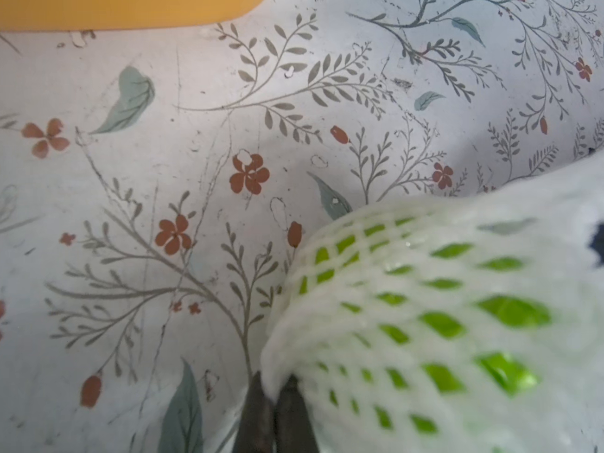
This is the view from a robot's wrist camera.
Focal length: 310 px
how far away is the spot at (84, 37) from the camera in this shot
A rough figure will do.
The camera is 4 in from the spot at (84, 37).
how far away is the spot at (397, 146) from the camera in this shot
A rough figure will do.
The camera is 6 in from the spot at (397, 146).
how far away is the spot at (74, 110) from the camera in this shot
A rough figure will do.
The camera is 4 in from the spot at (74, 110).
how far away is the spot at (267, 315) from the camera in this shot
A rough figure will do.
The camera is 4 in from the spot at (267, 315).
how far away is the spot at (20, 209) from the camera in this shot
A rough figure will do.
The camera is 3 in from the spot at (20, 209).
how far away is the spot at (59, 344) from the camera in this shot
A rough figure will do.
The camera is 3 in from the spot at (59, 344).
